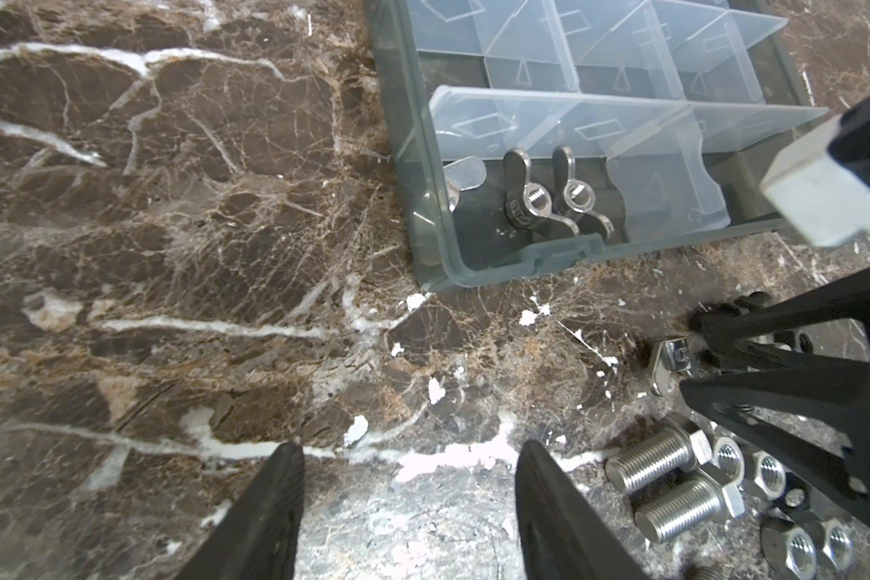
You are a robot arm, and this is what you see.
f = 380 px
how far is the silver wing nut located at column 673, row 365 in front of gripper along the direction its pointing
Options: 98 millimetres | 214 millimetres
98 millimetres

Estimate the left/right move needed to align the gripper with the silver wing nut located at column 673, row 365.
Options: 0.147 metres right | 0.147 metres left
0.147 metres right

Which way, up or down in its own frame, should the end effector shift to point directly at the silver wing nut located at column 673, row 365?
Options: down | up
down

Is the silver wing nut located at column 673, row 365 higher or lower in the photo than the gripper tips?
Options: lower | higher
higher

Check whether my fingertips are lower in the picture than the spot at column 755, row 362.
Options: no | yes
yes

